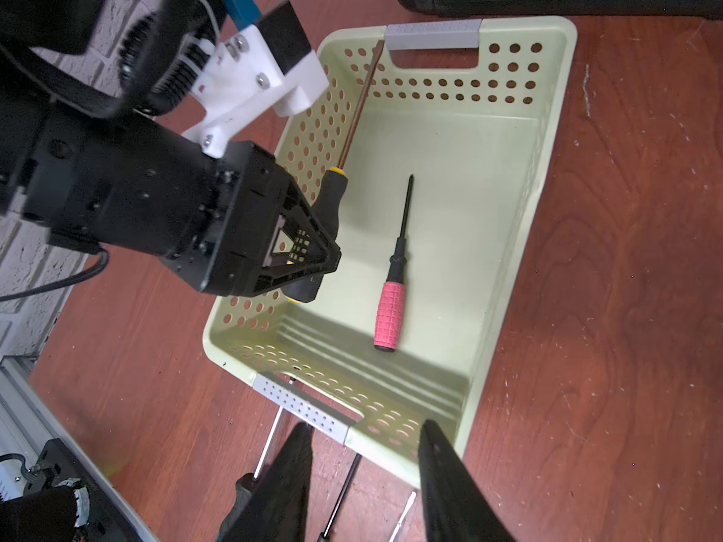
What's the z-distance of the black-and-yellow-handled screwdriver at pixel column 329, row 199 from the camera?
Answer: 20.9 cm.
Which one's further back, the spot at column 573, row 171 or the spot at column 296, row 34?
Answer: The spot at column 573, row 171.
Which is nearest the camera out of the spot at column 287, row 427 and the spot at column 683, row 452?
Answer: The spot at column 683, row 452.
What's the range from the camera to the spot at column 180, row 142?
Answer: 14.1 cm.
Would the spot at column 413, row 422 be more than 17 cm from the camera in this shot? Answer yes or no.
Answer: Yes.
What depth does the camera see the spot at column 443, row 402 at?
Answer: 24.6 cm.
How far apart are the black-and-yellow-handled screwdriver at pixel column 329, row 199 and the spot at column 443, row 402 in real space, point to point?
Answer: 17.4 cm.
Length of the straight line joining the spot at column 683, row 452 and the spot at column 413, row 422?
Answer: 16.9 cm.
